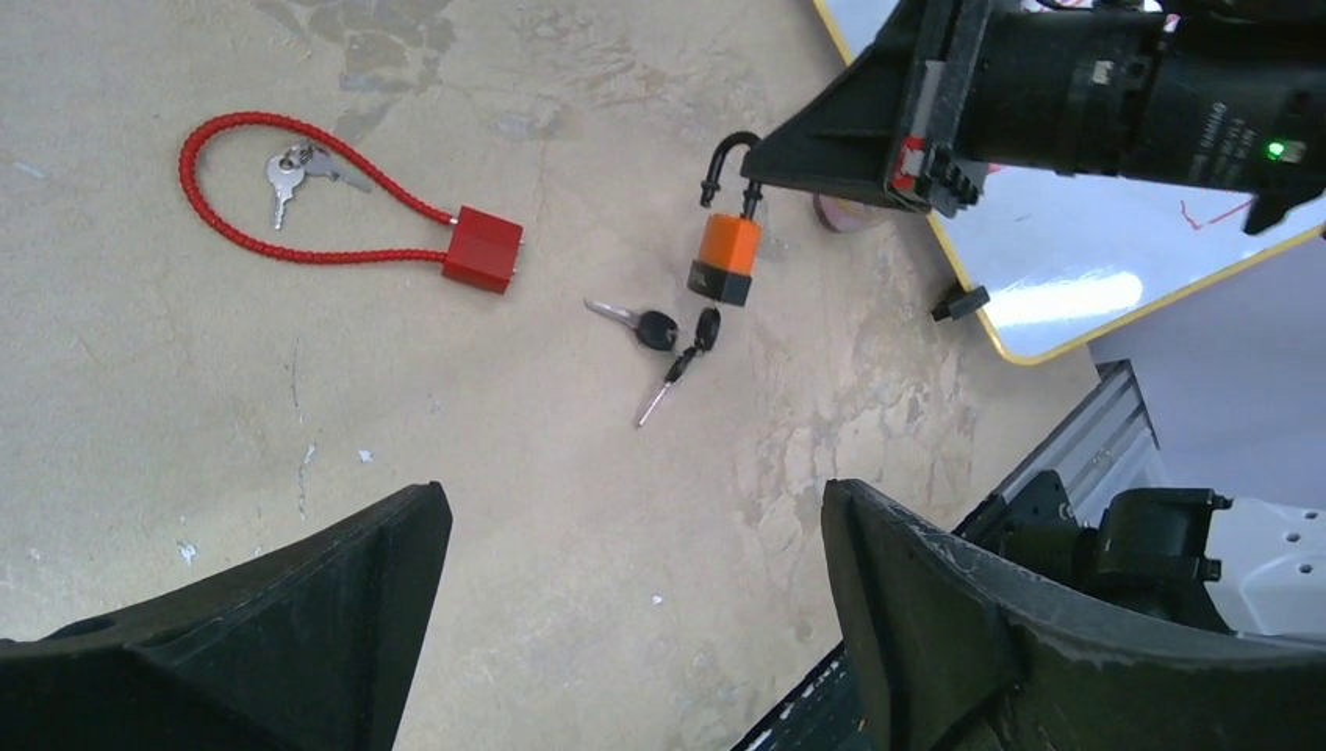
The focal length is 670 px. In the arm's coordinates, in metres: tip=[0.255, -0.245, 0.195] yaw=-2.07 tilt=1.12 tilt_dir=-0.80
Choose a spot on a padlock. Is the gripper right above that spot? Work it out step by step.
Padlock: at (724, 258)
Spot straight below the gripper: (437, 509)
Offset right in the picture ≈ 0.114 m
Offset up in the picture ≈ 0.123 m
Picture right, in the arm's axes = (cos(yaw), sin(yaw)) = (cos(-2.07), sin(-2.07)) = (-0.479, -0.878)
Picture up, in the arm's axes = (-sin(yaw), cos(yaw)) = (0.878, -0.479)
Move = offset right × picture right + offset up × picture up = 0.114 × (-0.479, -0.878) + 0.123 × (0.878, -0.479) = (0.053, -0.159) m
New position = tip + move = (0.255, -0.245) + (0.053, -0.159) = (0.308, -0.404) m
Distance to move = √(0.053² + (-0.159)²) = 0.168 m
Lined up (within 0.02 m)? 0.168 ≥ 0.02, so no
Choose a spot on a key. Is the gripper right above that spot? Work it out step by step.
Key: at (651, 324)
Spot straight below the gripper: (437, 509)
Offset right in the picture ≈ 0.106 m
Offset up in the picture ≈ 0.102 m
Picture right, in the arm's axes = (cos(yaw), sin(yaw)) = (cos(-2.07), sin(-2.07)) = (-0.479, -0.878)
Picture up, in the arm's axes = (-sin(yaw), cos(yaw)) = (0.878, -0.479)
Move = offset right × picture right + offset up × picture up = 0.106 × (-0.479, -0.878) + 0.102 × (0.878, -0.479) = (0.039, -0.142) m
New position = tip + move = (0.255, -0.245) + (0.039, -0.142) = (0.294, -0.387) m
Distance to move = √(0.039² + (-0.142)²) = 0.147 m
Lined up (within 0.02 m)? 0.147 ≥ 0.02, so no
